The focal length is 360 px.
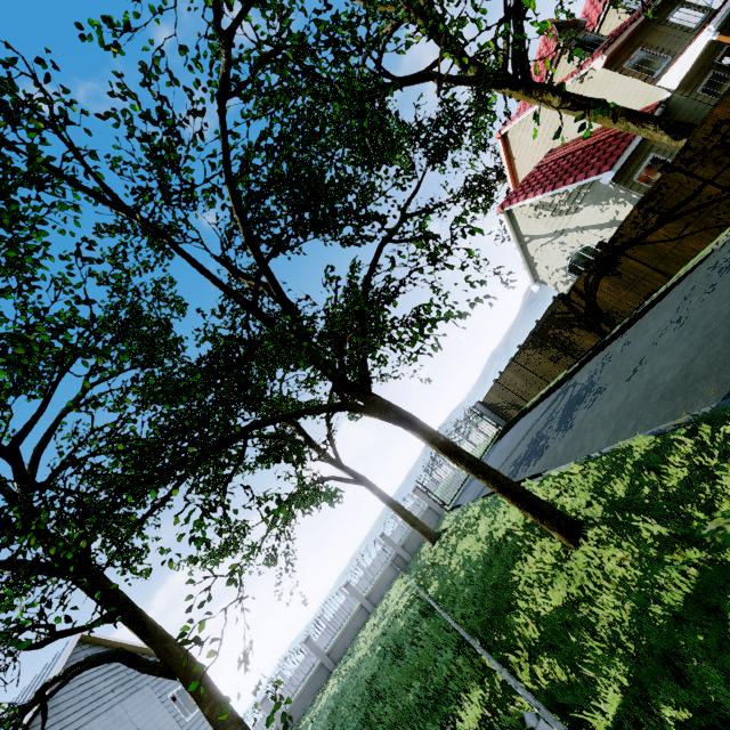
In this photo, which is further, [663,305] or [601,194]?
[601,194]

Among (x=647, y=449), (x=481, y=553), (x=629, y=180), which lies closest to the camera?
(x=647, y=449)

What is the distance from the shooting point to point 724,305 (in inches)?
272

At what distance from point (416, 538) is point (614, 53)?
84.6 feet

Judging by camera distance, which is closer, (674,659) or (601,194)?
(674,659)

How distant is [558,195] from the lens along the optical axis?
50.1 ft

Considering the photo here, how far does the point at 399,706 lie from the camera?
7309mm

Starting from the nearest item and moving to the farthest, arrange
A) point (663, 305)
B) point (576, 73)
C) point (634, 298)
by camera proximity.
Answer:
point (663, 305) < point (634, 298) < point (576, 73)

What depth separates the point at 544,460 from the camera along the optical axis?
11.0 m

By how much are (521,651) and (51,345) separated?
870 cm

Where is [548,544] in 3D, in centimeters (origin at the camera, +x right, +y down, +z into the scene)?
(324, 318, 647)

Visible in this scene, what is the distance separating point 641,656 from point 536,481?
7.55m

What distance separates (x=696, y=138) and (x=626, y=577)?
10400 mm

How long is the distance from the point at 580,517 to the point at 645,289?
9.75 meters

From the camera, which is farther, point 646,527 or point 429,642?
point 429,642

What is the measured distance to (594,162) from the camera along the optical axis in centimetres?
1434

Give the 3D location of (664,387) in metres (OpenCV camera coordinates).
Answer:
(5.71, 0.42, 6.96)

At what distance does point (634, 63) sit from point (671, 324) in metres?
14.2

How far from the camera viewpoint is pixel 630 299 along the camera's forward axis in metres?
12.8

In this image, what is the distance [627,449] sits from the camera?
21.0ft

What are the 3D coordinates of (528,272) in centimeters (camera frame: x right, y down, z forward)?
(846, -480, 1886)

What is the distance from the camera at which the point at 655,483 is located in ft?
16.8

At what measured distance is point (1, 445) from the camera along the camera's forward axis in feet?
14.0
